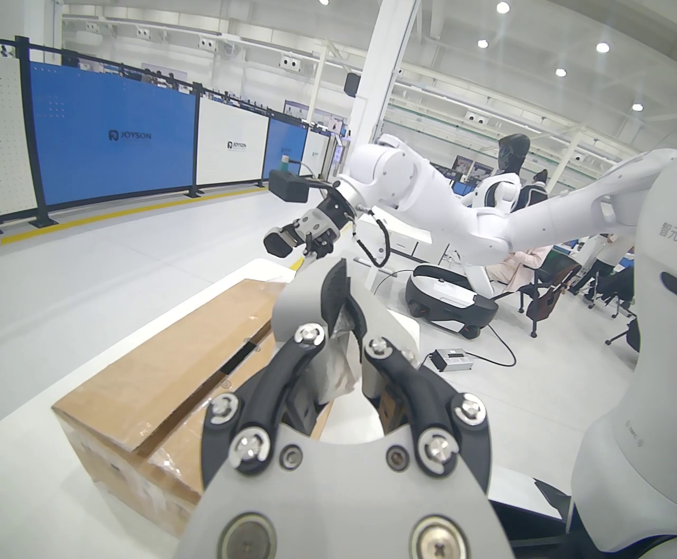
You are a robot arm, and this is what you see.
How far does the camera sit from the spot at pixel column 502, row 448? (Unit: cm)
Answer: I'd estimate 129.8 cm.
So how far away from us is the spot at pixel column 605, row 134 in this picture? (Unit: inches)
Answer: Somewhere near 179.0 in.
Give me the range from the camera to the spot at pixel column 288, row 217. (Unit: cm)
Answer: Looks like 317.8 cm.
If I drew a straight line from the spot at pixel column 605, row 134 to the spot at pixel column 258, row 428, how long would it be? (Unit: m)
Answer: The distance is about 7.479 m.
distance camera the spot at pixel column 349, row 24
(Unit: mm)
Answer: The camera is 4810 mm from the spot at pixel column 349, row 24.
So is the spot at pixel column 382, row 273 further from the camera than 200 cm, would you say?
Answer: yes
